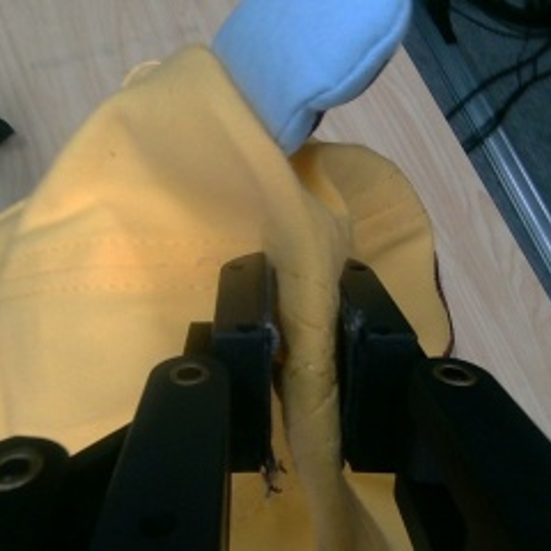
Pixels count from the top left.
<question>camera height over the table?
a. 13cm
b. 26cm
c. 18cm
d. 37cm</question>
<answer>d</answer>
